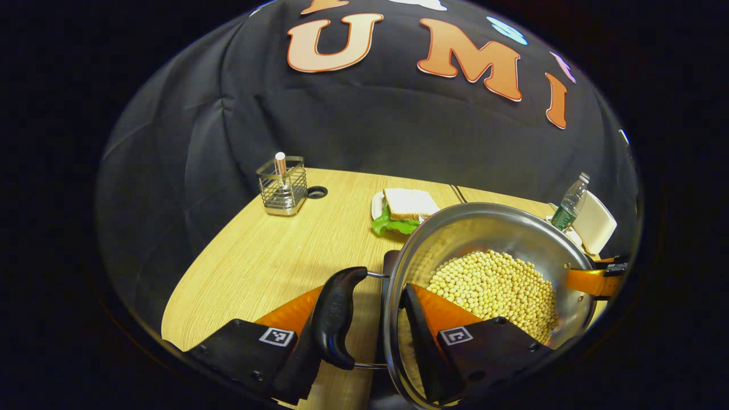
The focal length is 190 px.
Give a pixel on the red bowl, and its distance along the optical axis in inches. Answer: I can't spot any red bowl.
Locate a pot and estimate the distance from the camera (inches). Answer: (484, 228), 7.9 inches
